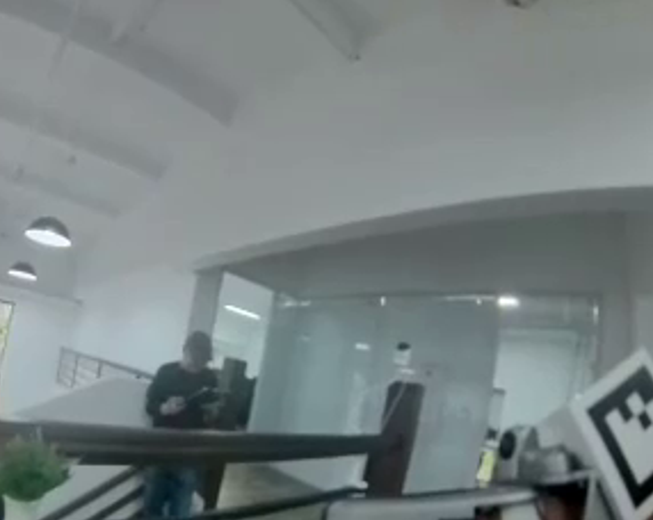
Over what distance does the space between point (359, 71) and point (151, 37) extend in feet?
5.816

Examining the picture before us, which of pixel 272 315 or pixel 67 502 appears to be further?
pixel 272 315

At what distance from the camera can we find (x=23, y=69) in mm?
2553

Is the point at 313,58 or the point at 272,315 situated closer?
the point at 313,58

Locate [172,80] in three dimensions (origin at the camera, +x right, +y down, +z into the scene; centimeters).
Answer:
(-133.7, -180.1, 306.7)

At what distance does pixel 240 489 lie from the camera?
306.2cm

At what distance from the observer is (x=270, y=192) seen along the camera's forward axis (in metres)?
2.808

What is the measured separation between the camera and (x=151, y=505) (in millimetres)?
1671

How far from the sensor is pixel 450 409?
11.241ft

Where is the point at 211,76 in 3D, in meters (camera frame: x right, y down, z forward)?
(-0.990, -1.829, 3.193)

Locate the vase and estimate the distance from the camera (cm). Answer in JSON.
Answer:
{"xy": [14, 518], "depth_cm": 26.2}

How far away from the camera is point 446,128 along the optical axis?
2050 mm

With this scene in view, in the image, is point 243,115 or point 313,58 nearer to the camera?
point 313,58

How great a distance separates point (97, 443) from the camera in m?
0.503

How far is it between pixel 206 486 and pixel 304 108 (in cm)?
316.9

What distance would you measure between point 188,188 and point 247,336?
2101 millimetres

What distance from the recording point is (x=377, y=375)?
158.57 inches

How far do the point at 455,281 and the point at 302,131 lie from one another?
2.167 m
